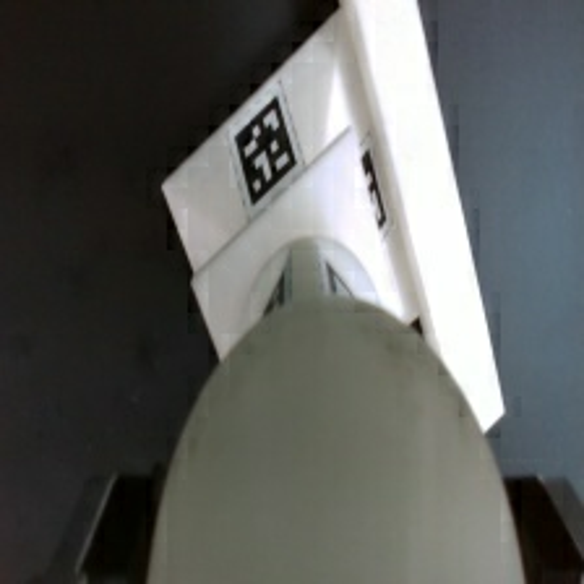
Tell me the distance between the point at [191, 53] and the point at [6, 303]. I need it in m.
0.107 m.
Compare the depth of the point at [215, 327] and the point at [165, 358]. Which is farther?
The point at [165, 358].
How far is the point at [19, 53] from where the picture was taken? I need it in m.
0.168 m.
Looking at this photo, what's the depth of the point at [191, 53]? I need it in m.
0.173 m.
